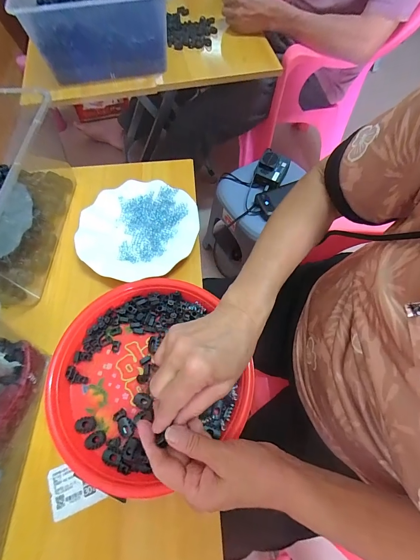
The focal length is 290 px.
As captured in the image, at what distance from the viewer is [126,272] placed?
0.423 metres

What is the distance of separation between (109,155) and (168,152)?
484 mm

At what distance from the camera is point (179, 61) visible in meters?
0.682

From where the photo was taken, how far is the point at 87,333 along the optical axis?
0.378 metres

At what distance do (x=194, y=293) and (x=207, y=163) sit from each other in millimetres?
795

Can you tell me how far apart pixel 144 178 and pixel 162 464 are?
0.480m

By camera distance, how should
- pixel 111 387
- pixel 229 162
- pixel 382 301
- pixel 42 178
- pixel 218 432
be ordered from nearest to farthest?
pixel 382 301
pixel 218 432
pixel 111 387
pixel 42 178
pixel 229 162

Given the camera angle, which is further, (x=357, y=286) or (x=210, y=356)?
(x=357, y=286)

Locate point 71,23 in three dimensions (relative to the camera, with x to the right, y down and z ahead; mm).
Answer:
(-265, -488, 544)

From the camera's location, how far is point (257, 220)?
2.383 ft

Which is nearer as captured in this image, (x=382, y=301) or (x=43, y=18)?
(x=382, y=301)

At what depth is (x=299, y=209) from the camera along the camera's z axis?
32.9cm

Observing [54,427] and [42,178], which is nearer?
[54,427]

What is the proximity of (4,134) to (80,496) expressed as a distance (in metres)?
1.655

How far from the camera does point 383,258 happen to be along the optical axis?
255 millimetres

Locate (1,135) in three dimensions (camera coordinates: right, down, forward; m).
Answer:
(-1.007, -0.697, 1.377)

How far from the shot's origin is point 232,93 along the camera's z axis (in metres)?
0.760

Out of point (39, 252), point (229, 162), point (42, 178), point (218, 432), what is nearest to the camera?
point (218, 432)

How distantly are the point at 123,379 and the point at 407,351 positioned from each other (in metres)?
0.305

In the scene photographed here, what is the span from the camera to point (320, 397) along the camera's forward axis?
0.347m

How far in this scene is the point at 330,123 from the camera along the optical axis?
0.984 metres

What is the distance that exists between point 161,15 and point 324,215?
0.547m

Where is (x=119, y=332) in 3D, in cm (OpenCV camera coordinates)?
(-12.3, 7.1, 38.6)
